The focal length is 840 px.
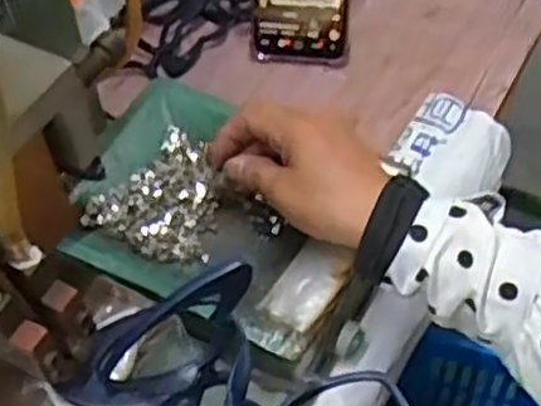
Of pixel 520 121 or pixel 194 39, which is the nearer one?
pixel 194 39

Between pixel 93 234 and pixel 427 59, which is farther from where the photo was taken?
pixel 427 59

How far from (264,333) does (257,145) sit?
0.112 m

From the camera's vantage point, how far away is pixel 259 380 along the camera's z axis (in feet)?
1.538

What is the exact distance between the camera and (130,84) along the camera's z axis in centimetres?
69.0

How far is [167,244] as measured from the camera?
0.510m

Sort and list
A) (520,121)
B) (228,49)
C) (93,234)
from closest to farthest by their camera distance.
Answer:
1. (93,234)
2. (228,49)
3. (520,121)

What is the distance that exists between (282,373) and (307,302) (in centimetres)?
4.2

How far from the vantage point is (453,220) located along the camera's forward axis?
434 millimetres

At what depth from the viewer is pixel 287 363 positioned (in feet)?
1.483

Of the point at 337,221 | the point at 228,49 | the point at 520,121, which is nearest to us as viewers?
the point at 337,221

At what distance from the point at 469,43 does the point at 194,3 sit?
0.236 metres

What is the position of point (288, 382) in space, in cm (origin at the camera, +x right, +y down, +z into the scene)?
(1.0, 10.0, 46.6)

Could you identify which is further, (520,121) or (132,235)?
(520,121)

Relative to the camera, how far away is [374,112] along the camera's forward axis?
2.190 feet

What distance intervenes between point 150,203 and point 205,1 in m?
0.266

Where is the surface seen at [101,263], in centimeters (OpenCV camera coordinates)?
(-10.1, 3.6, 49.5)

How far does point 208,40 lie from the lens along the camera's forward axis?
0.715m

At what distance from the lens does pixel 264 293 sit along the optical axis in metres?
0.482

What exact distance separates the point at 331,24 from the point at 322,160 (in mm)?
249

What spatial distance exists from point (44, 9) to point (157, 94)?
0.134 metres

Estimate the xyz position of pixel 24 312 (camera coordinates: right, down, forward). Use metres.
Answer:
(-0.085, 0.038, 0.286)

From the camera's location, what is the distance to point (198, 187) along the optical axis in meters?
0.540
